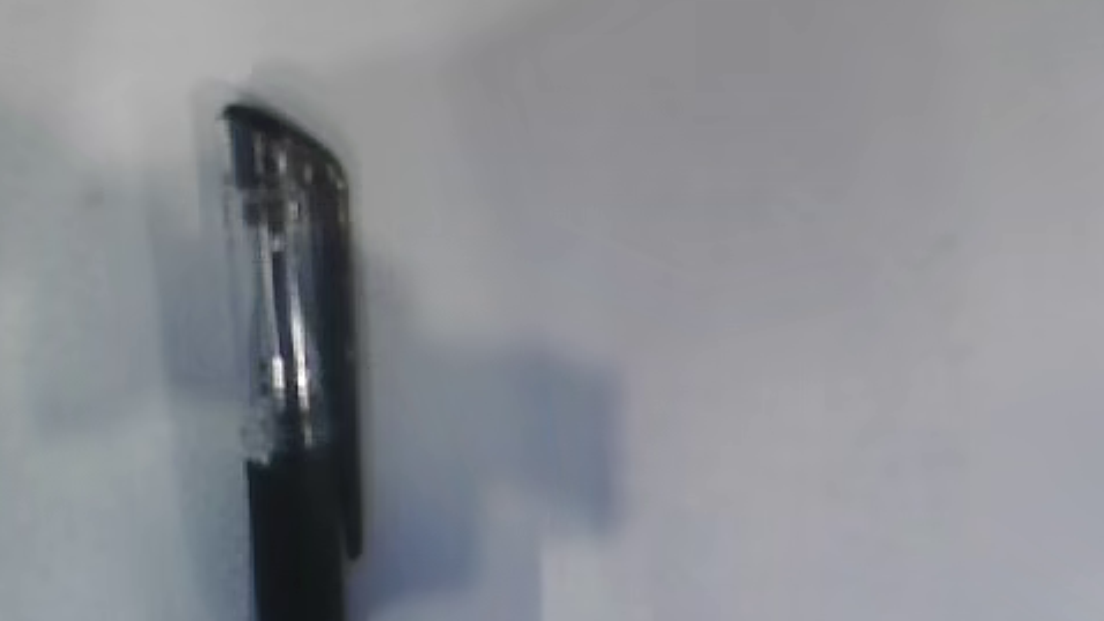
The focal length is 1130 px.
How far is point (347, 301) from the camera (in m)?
0.122
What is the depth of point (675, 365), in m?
0.130
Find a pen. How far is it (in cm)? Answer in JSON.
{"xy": [289, 190], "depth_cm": 11.8}
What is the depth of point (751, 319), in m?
0.130
